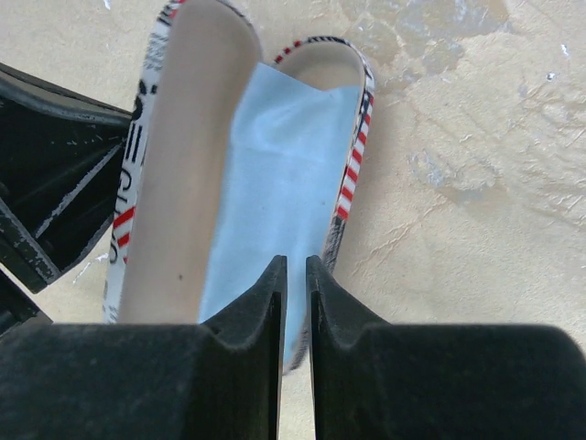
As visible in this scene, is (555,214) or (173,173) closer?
(173,173)

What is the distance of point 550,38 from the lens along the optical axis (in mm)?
171

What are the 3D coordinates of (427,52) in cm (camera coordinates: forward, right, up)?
(17.7, 6.4, 8.6)

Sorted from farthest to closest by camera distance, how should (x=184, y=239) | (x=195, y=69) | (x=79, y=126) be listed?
(x=184, y=239), (x=195, y=69), (x=79, y=126)

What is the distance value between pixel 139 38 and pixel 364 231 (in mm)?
159

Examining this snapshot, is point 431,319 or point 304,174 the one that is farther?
point 431,319

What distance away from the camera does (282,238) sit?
0.590ft

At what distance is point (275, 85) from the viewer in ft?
0.554

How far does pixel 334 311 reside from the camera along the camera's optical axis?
0.088m

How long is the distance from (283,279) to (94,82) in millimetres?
164

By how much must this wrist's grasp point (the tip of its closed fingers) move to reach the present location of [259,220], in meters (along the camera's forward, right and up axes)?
(0.031, -0.019, 0.018)

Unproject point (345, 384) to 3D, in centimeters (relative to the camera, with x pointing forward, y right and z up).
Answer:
(5.2, 0.7, -2.3)

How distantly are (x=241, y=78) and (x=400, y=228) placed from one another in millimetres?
109

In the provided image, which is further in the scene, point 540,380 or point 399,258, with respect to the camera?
point 399,258

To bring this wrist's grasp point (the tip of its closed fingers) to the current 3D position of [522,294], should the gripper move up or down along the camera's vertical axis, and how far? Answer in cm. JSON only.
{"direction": "down", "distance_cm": 2.1}

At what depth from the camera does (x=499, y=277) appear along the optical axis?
18.9 centimetres

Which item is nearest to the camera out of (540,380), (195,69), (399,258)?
(540,380)

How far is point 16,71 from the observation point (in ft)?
0.378

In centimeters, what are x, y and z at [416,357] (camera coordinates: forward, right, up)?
(3.2, 1.1, -1.2)

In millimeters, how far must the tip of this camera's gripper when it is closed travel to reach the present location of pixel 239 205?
48

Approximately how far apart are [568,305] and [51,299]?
0.970 feet

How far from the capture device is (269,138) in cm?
17.3

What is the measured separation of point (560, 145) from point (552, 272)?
2.57 inches

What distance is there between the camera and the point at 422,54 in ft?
0.583

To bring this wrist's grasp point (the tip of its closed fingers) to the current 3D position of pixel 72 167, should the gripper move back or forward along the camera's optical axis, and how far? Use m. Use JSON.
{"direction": "back", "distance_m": 0.026}

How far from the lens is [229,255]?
0.603ft

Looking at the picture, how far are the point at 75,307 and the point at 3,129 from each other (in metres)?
0.151
